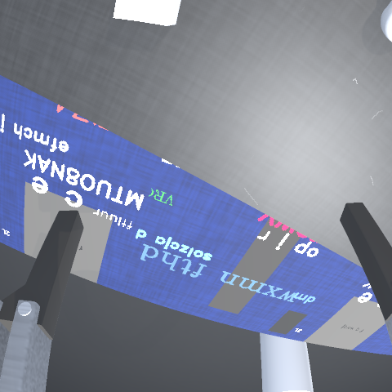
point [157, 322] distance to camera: 173.3 cm.
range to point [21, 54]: 19.3 cm.
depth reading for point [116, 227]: 27.6 cm.
